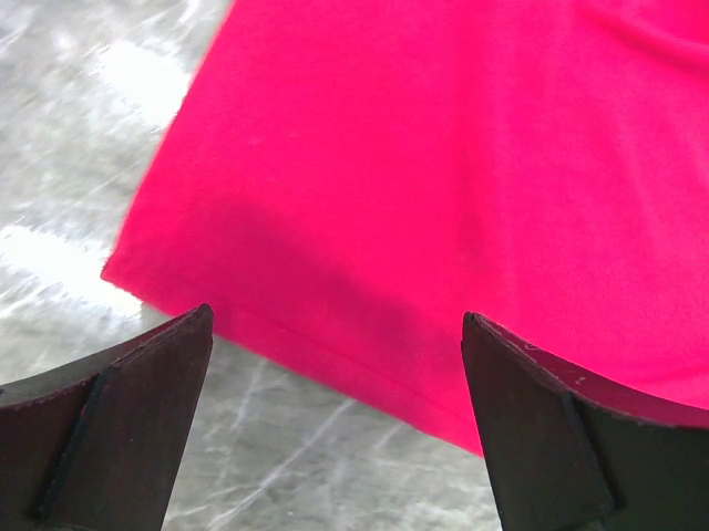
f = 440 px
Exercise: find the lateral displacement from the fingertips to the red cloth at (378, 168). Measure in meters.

right 0.016 meters

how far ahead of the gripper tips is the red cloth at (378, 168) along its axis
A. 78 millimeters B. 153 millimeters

A.

